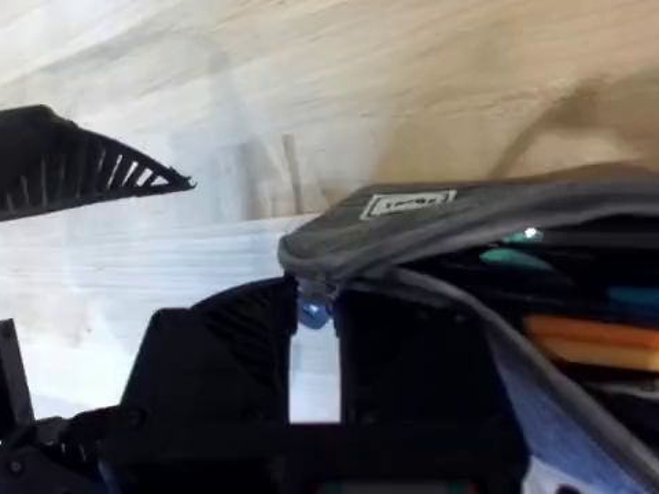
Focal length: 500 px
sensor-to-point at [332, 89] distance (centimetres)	26.5
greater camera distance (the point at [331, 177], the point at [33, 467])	point at [331, 177]
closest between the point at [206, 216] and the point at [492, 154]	point at [492, 154]
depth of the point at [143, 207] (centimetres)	35.1
